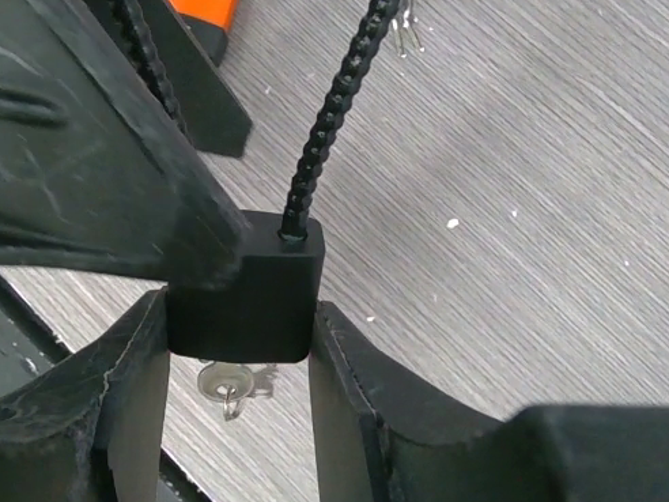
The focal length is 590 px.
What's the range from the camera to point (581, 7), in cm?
Maybe 29.7 cm.

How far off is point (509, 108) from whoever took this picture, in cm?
Approximately 29.9 cm.

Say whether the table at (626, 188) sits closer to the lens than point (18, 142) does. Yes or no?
no

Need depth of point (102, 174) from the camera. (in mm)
85 mm, roughly.

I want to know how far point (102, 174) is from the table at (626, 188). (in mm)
About 275 mm.

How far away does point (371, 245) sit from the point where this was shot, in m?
It's roughly 0.302 m from the lens.

